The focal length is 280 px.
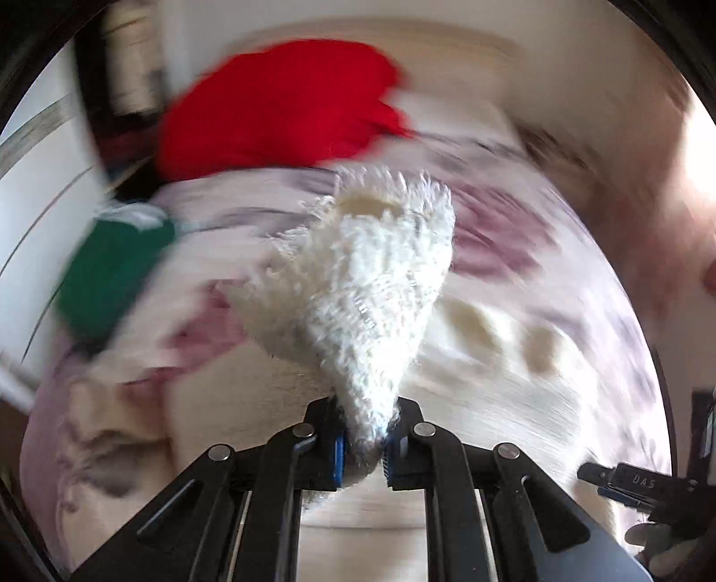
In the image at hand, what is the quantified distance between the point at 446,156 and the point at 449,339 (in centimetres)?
65.5

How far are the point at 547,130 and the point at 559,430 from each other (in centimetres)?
156.6

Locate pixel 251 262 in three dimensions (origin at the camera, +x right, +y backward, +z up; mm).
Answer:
(-180, -426, 69)

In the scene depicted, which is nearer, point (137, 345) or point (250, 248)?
point (137, 345)

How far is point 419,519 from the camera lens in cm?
19.9

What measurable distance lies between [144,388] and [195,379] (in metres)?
0.10

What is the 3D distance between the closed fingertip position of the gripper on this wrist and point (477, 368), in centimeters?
22.6

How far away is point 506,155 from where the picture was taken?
794mm

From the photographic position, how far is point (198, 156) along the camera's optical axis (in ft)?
2.10

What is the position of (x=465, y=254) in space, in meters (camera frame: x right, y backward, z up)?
(0.187, -0.456, 0.087)

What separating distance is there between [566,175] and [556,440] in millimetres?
1315

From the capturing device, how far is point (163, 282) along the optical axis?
1.303ft

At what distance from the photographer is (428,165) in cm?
67.4

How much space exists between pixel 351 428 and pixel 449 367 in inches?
9.99

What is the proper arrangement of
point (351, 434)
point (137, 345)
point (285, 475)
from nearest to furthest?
point (285, 475) → point (351, 434) → point (137, 345)

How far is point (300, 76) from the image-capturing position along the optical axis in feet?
1.99

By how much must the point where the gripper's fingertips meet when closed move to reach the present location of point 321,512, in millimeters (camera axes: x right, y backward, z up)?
(-36, -69, -159)

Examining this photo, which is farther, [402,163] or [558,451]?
[402,163]

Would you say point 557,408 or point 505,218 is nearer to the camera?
point 557,408

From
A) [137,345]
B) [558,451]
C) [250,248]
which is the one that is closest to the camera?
[558,451]

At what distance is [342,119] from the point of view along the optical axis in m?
0.66

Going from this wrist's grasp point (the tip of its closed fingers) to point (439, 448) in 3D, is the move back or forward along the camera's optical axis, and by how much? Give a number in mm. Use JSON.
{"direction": "back", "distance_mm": 66}

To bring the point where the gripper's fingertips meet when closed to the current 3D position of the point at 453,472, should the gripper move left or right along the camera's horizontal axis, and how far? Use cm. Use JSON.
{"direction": "right", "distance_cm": 2.3}

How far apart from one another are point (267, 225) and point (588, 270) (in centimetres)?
68.3

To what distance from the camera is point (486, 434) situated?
9.70 inches

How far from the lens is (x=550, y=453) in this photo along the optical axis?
0.23 metres

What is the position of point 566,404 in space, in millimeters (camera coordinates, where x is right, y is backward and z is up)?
(275, -271, -135)
